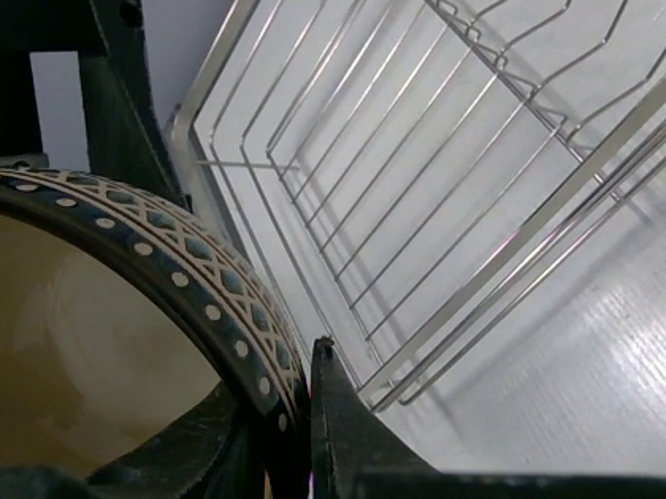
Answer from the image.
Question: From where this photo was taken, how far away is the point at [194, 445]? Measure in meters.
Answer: Around 0.083 meters.

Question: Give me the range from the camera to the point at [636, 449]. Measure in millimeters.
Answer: Around 330 millimeters.

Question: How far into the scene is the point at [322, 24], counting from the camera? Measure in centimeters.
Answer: Around 57.7 centimeters.

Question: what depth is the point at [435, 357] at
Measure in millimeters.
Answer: Around 423 millimeters.

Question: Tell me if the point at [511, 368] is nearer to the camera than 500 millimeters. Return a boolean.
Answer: True

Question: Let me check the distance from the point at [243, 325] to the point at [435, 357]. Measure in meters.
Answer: Around 0.332 meters.

